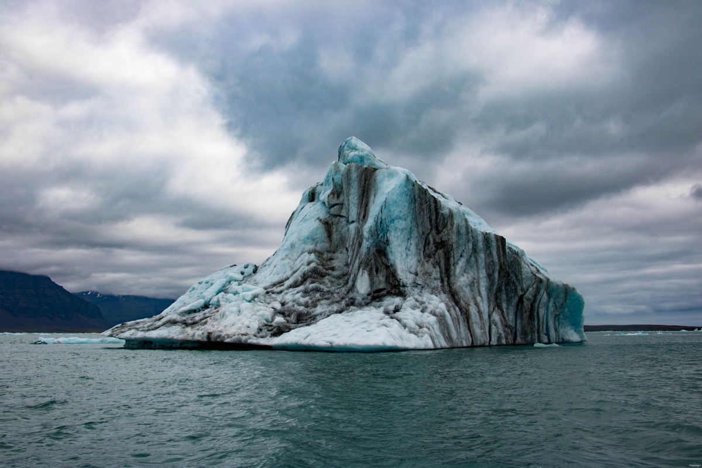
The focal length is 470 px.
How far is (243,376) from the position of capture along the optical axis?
1511cm

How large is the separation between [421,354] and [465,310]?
7.40m

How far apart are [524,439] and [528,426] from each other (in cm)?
95

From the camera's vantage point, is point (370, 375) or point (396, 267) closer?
point (370, 375)

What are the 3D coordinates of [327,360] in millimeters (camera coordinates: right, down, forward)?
(-979, 5207, 19234)

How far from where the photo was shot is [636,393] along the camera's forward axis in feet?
39.0

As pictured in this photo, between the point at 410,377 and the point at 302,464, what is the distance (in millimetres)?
8013

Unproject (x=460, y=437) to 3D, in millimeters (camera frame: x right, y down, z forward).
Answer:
(1839, 3436, 7848)

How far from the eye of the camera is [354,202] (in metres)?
32.0

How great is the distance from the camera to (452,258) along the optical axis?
29.0 m

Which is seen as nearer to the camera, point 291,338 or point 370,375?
point 370,375

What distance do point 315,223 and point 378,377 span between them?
65.8 feet

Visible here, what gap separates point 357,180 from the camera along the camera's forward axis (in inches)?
1259

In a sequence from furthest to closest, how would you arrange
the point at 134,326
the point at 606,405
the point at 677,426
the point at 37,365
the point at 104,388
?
1. the point at 134,326
2. the point at 37,365
3. the point at 104,388
4. the point at 606,405
5. the point at 677,426

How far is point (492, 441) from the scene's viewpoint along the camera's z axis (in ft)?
25.0

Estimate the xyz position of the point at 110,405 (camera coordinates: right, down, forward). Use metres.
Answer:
(-5.80, 4.13, 11.21)

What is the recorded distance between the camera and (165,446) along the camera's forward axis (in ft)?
25.0

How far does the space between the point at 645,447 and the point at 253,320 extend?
831 inches

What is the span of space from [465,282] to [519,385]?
15.7m

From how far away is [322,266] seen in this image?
3100 cm

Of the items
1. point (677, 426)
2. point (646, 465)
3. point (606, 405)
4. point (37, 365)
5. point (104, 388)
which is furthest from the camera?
point (37, 365)

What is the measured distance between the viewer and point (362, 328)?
2311 centimetres

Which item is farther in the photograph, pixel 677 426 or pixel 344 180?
pixel 344 180
